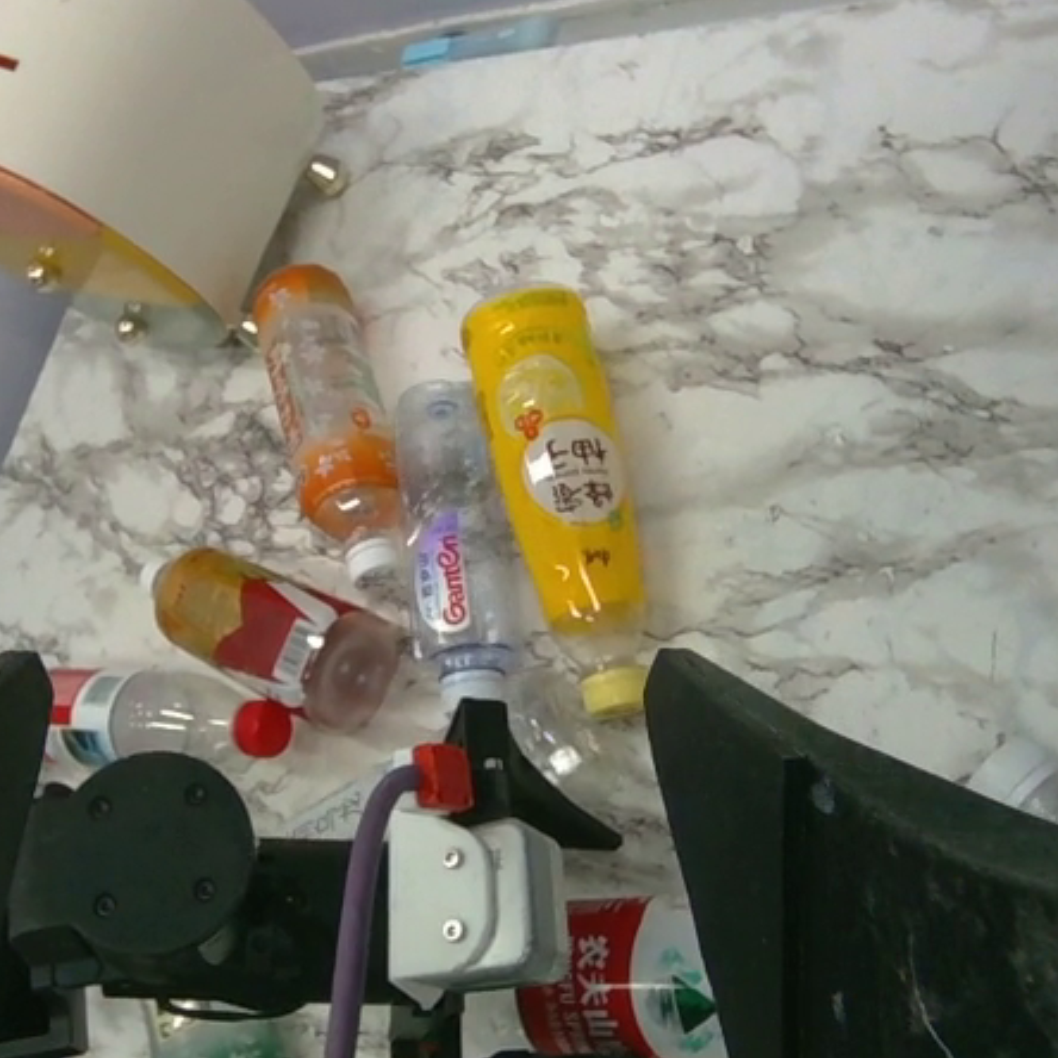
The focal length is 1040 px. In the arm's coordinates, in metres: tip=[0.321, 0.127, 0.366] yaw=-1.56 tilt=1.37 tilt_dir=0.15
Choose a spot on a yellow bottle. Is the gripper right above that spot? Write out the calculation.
Yellow bottle: pixel (539, 377)
Where the gripper would land: (864, 892)
Offset right in the image ≈ -0.088 m
Offset up in the image ≈ 0.240 m
Image right, in the arm's axes = (cos(yaw), sin(yaw)) = (cos(-1.56), sin(-1.56)) = (0.011, -1.000)
Image up, in the arm's axes = (-sin(yaw), cos(yaw)) = (1.000, 0.011)
Move = offset right × image right + offset up × image up = -0.088 × (0.011, -1.000) + 0.240 × (1.000, 0.011) = (0.239, 0.091) m
Goal = tip + move = (0.321, 0.127) + (0.239, 0.091) = (0.560, 0.218) m
Distance to move = √(0.239² + 0.091²) = 0.256 m
Lined up (within 0.02 m)? 0.256 ≥ 0.02, so no
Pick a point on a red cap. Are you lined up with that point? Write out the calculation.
Red cap: pixel (265, 727)
Where the gripper would land: (864, 892)
Offset right in the image ≈ -0.281 m
Offset up in the image ≈ 0.104 m
Image right, in the arm's axes = (cos(yaw), sin(yaw)) = (cos(-1.56), sin(-1.56)) = (0.011, -1.000)
Image up, in the arm's axes = (-sin(yaw), cos(yaw)) = (1.000, 0.011)
Move = offset right × image right + offset up × image up = -0.281 × (0.011, -1.000) + 0.104 × (1.000, 0.011) = (0.101, 0.282) m
Goal = tip + move = (0.321, 0.127) + (0.101, 0.282) = (0.422, 0.409) m
Distance to move = √(0.101² + 0.282²) = 0.300 m
Lined up (within 0.02 m)? 0.300 ≥ 0.02, so no
